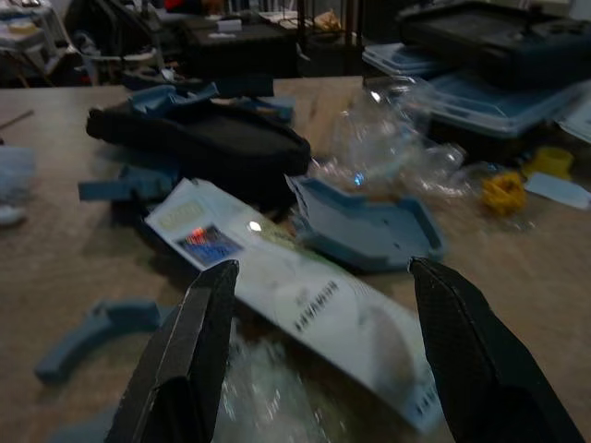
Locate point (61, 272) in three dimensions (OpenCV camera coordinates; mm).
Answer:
(-127, 30, 204)

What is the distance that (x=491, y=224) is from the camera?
223 mm

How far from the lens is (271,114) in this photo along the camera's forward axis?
33.9 centimetres

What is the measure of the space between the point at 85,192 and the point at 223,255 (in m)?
0.103

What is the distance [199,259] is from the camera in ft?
0.533

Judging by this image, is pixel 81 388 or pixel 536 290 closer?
pixel 81 388

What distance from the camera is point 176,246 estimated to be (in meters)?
0.168

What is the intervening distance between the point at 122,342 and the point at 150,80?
1.151 ft

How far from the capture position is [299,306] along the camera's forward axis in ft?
0.465

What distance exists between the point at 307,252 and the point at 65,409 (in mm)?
112

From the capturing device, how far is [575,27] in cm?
25.0

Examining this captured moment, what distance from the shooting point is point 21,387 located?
0.493 feet

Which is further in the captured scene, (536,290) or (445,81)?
(445,81)

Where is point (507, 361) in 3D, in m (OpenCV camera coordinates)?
(0.039, 0.026, 0.068)

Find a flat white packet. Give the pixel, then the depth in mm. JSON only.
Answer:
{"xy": [305, 301], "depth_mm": 143}

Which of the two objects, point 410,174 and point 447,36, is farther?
point 447,36

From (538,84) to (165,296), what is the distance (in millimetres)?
275

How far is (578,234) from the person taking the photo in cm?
21.4
